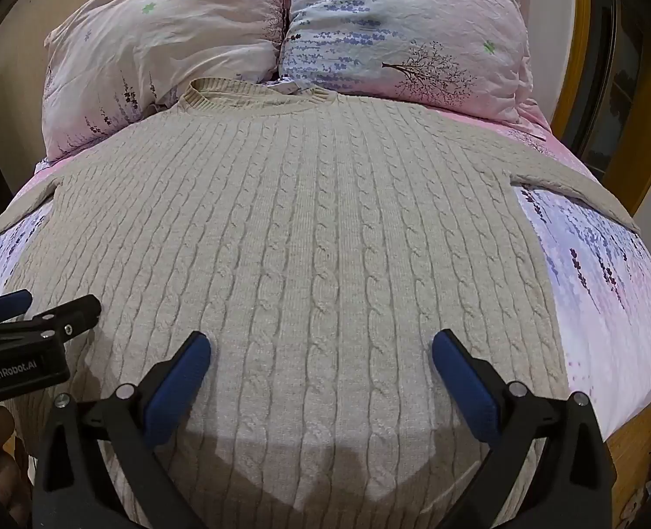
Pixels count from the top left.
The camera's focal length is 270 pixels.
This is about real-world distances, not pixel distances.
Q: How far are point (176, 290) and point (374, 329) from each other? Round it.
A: ~0.10 meters.
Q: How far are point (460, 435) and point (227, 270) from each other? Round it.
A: ~0.14 meters.
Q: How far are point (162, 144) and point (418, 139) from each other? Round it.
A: ~0.28 meters.
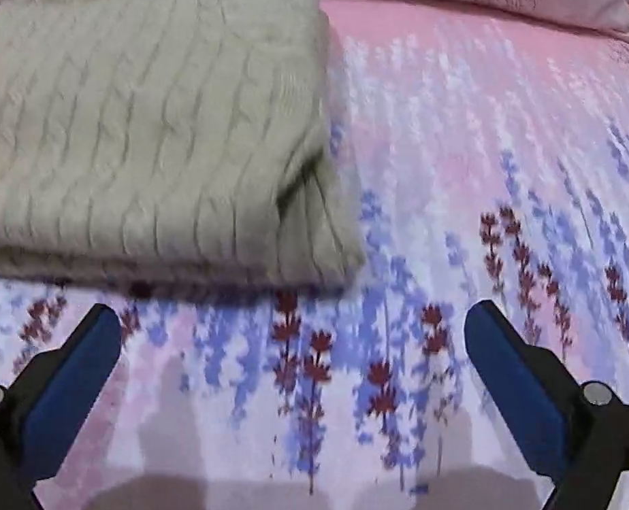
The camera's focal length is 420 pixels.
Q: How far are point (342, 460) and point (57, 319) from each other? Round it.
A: ~0.12 meters.
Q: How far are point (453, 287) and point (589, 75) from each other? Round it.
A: ~0.23 meters.
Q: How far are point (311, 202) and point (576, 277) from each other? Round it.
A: ~0.12 meters.
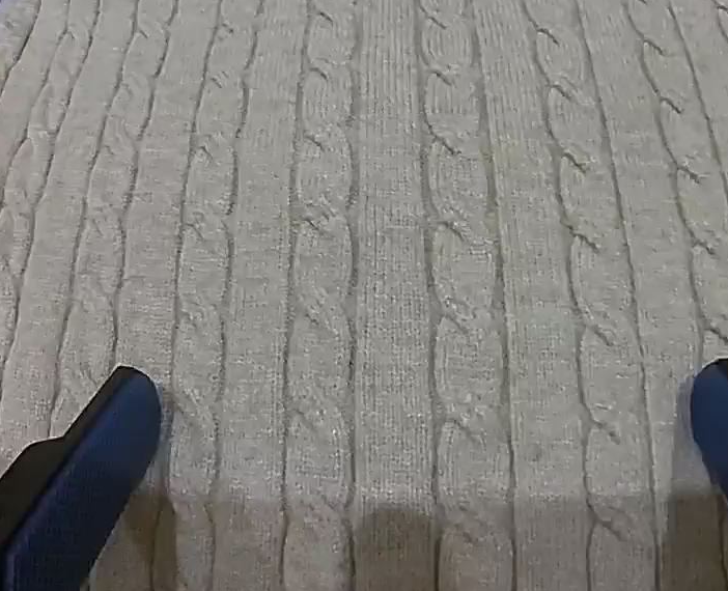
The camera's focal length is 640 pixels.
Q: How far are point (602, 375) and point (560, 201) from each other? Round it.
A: ~0.04 meters.
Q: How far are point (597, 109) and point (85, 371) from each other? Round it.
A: ~0.12 meters.
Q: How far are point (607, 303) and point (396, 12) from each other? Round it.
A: ~0.09 meters.
